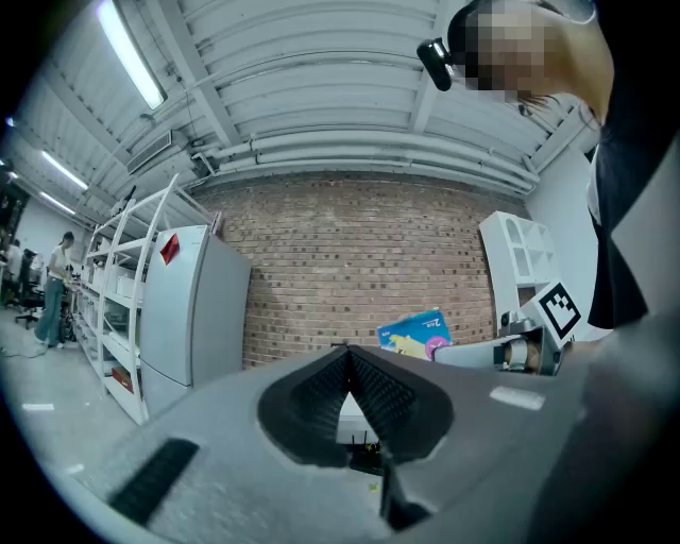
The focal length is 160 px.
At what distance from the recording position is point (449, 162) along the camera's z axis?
49.16 inches

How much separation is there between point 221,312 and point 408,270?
53.79 inches

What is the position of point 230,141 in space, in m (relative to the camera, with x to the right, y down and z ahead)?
(-1.152, -1.307, 1.158)

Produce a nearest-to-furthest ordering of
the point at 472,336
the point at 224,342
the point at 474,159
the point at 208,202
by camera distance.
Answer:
the point at 224,342, the point at 472,336, the point at 474,159, the point at 208,202

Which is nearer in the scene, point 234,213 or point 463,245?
point 463,245

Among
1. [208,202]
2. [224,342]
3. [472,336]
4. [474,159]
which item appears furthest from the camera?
[208,202]

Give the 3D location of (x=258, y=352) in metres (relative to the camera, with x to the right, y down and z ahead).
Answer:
(-0.654, 0.643, 1.072)

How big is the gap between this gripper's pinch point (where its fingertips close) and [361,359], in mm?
18

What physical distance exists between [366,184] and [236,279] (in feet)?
4.677

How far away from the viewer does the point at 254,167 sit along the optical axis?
4.398 ft

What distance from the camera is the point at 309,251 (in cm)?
128.4

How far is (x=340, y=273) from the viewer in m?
1.232

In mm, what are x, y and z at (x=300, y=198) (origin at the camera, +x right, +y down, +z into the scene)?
(-413, -690, 1432)

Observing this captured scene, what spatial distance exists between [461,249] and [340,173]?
1.408 m

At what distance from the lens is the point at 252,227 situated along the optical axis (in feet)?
4.445

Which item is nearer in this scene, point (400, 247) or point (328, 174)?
point (400, 247)

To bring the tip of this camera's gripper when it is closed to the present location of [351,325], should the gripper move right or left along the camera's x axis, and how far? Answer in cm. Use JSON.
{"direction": "right", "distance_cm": 5.1}

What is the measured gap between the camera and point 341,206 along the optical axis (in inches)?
54.88

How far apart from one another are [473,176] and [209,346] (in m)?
2.779

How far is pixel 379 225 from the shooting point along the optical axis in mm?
1338

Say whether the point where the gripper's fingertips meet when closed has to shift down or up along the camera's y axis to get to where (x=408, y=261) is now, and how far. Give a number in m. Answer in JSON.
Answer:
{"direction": "up", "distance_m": 0.117}

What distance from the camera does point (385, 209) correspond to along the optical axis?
138.3cm

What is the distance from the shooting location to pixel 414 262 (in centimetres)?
124.4

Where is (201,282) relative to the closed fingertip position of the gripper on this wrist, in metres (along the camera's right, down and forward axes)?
(-0.758, 0.013, 0.570)

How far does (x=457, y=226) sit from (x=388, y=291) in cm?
98.1

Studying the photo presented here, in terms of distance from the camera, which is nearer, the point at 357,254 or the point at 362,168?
the point at 357,254

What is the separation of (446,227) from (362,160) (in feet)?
3.366
